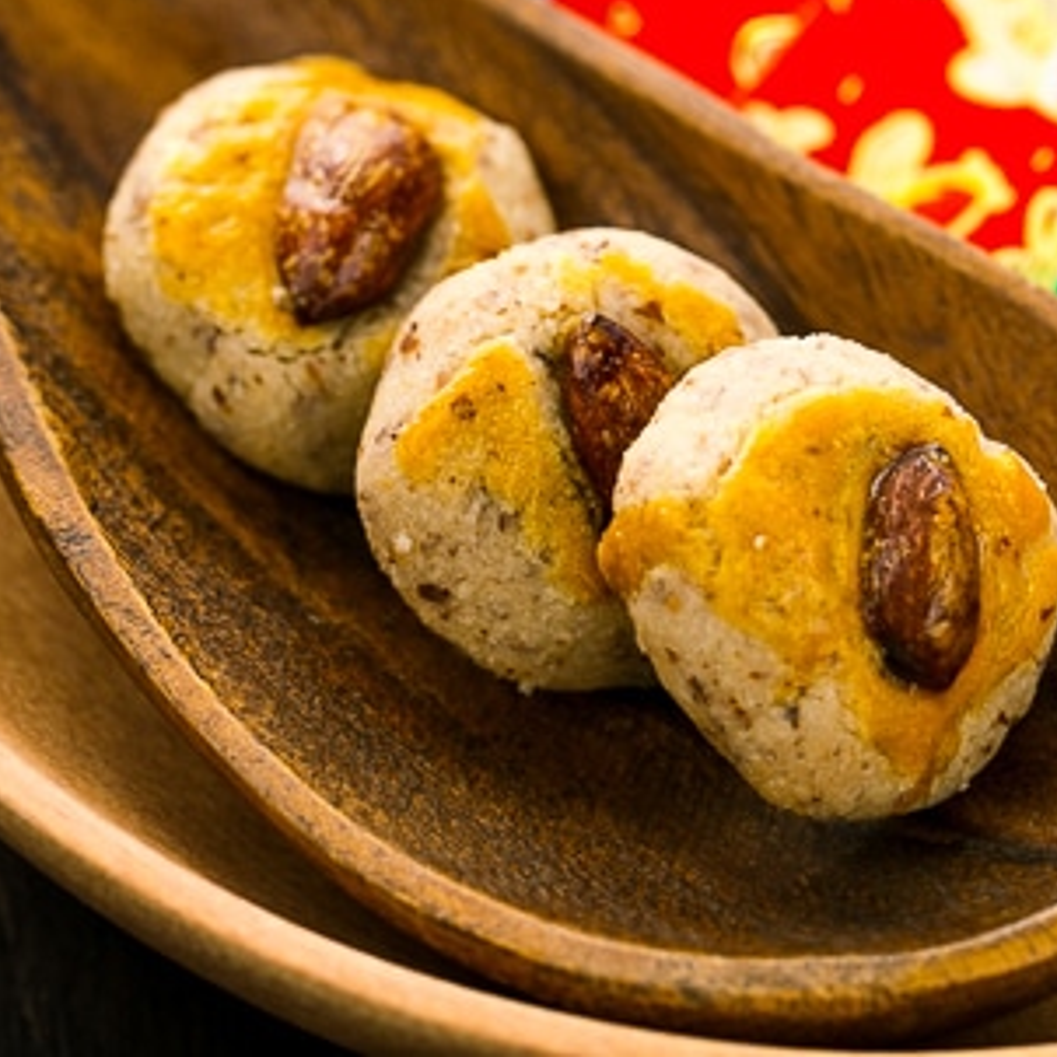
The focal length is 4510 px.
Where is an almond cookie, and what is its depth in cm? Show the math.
Pixel: (838, 575)
Endpoints: (701, 365), (971, 778)
Size in pixels = √((971 − 701)² + (778 − 365)²) = 493 px
True size ≈ 3.9 cm
Distance from the camera = focal length × true size ÷ size in pixels = 4510 × 3.9 ÷ 493 = 35.7 cm
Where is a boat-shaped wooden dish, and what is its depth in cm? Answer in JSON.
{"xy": [309, 624], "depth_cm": 38.2}
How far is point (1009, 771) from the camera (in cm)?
37.2
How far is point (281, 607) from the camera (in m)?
0.38
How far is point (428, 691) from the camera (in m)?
0.38
